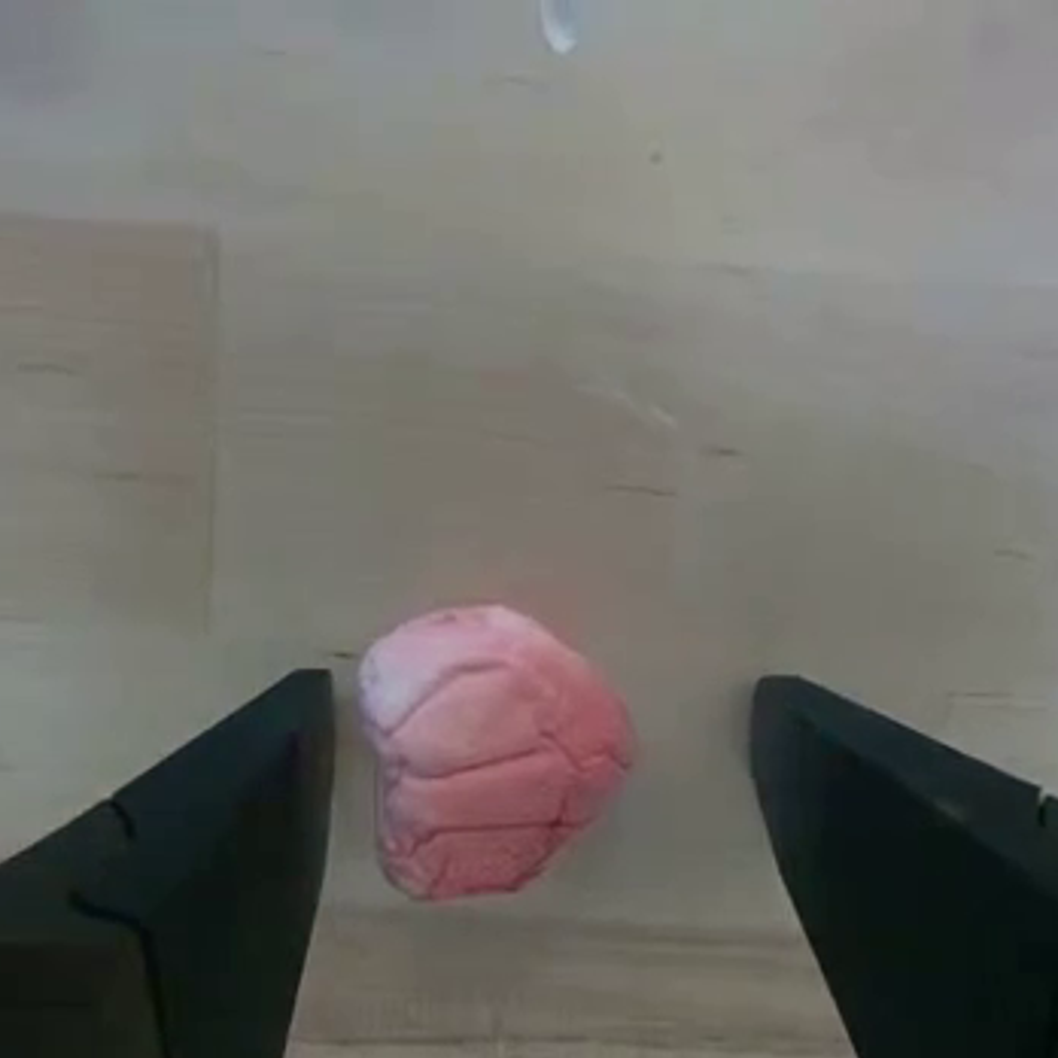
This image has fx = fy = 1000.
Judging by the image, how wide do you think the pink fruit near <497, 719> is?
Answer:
~27 mm.
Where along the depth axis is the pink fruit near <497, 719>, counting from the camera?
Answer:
~99 mm.
